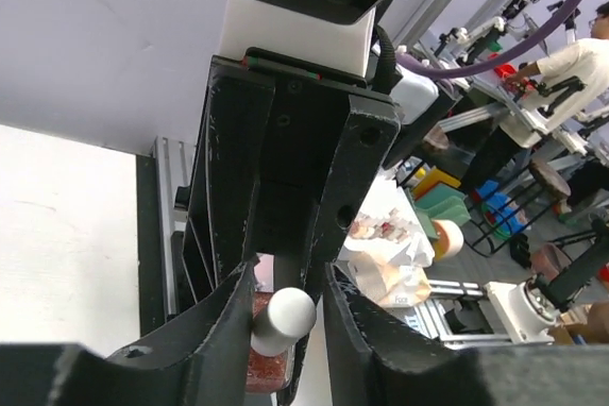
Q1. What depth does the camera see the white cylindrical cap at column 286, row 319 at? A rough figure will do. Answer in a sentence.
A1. The white cylindrical cap at column 286, row 319 sits 5 inches from the camera.

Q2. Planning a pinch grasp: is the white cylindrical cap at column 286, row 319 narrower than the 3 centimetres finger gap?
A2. Yep

